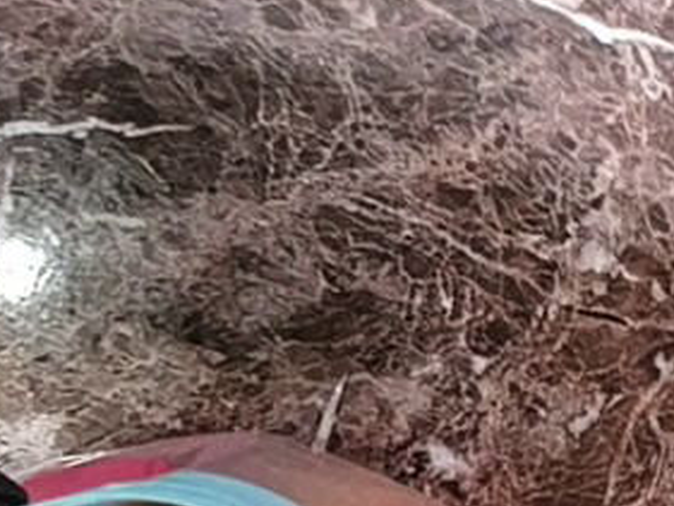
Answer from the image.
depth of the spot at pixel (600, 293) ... 10 in.
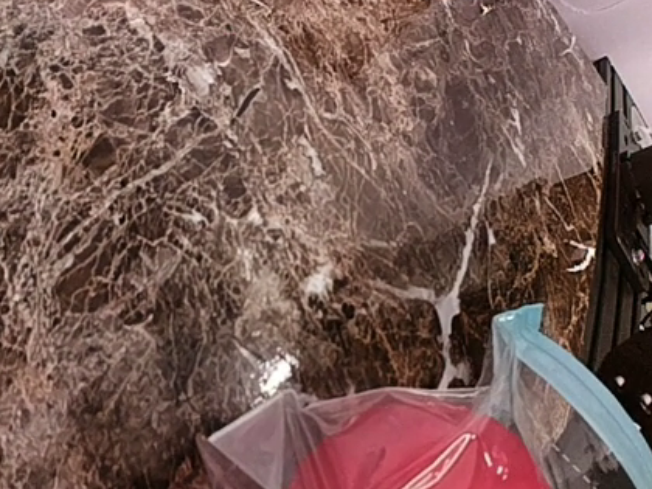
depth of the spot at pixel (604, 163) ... 16 in.
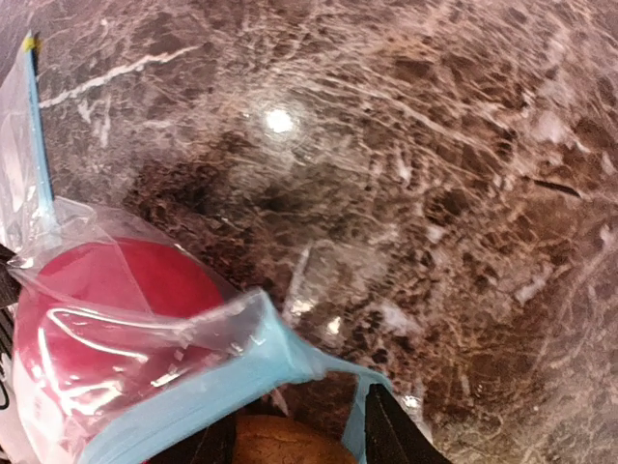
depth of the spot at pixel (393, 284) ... 4 in.
